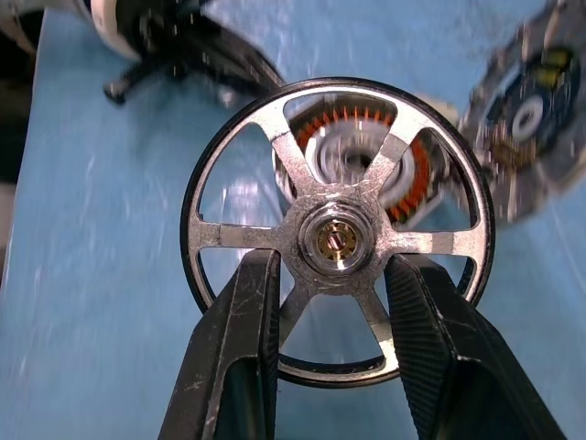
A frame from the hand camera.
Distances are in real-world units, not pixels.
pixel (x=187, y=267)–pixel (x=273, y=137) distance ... 0.041 m
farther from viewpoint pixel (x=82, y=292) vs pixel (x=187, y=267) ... pixel (x=82, y=292)
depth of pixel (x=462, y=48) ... 0.275 m
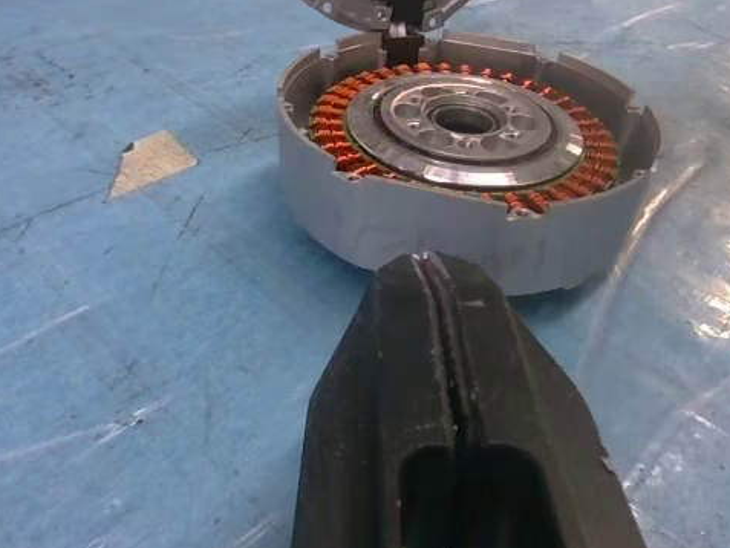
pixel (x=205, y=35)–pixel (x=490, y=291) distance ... 0.217 m
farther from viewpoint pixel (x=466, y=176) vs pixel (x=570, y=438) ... pixel (x=466, y=176)
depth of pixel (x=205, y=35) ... 0.253 m
